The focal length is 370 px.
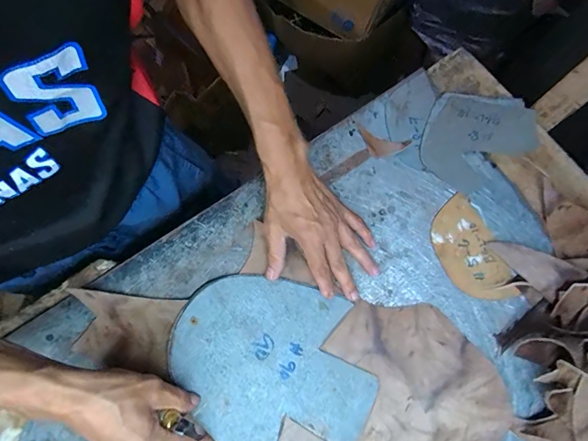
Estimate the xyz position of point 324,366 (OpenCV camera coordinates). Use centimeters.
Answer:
(3.4, 16.2, 41.0)

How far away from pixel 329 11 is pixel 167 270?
1122 millimetres

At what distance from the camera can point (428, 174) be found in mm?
464

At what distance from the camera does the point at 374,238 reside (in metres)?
0.450

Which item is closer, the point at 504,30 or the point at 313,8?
the point at 504,30

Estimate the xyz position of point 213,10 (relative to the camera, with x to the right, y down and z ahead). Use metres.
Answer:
(-0.077, -0.200, 0.353)

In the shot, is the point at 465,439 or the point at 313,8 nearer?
the point at 465,439

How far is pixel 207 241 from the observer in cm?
44.8

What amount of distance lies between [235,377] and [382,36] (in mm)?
1160

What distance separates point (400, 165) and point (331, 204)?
0.120 metres

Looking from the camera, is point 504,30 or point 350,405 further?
point 504,30

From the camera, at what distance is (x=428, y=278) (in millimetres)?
439

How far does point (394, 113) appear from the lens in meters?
0.482

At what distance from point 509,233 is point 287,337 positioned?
11.48 inches

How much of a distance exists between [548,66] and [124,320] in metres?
1.164

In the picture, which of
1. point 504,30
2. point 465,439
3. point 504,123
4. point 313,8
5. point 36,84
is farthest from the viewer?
point 313,8

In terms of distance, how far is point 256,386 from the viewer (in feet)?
1.331

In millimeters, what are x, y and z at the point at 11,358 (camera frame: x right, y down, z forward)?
(-236, 116, 308)

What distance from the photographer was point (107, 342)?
1.384 ft

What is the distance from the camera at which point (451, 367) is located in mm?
412

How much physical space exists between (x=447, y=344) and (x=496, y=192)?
7.65 inches

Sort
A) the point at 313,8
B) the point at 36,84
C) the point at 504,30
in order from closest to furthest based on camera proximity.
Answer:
the point at 36,84 → the point at 504,30 → the point at 313,8

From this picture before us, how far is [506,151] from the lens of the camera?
46.2 centimetres
